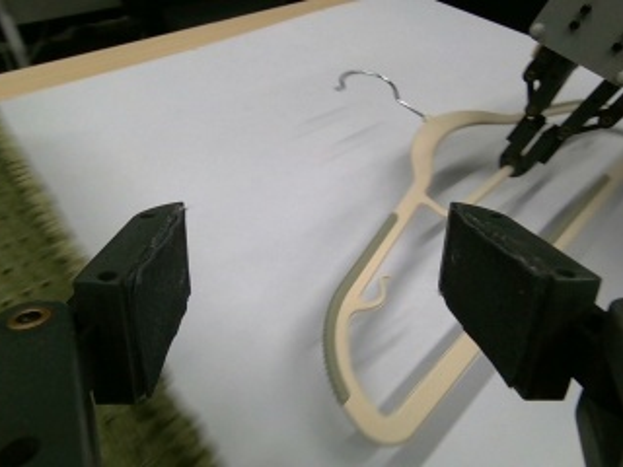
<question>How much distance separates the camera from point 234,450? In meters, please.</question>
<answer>0.196</answer>
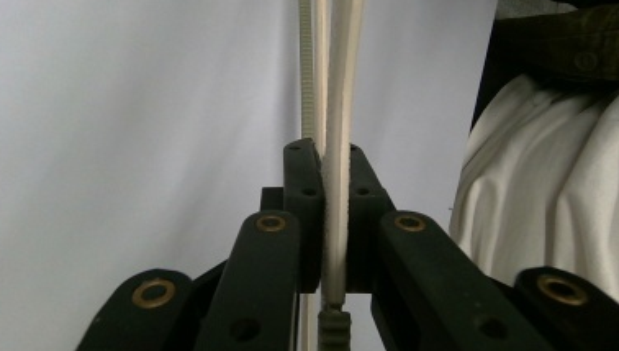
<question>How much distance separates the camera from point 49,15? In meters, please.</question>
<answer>0.147</answer>
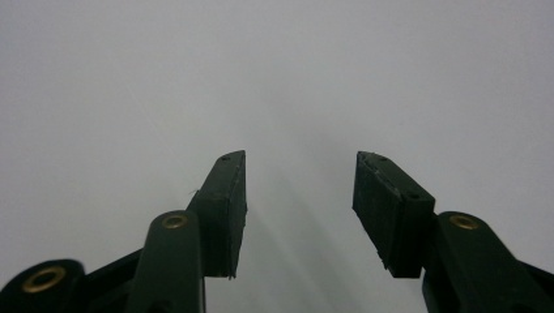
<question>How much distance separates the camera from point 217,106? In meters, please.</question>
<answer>0.188</answer>
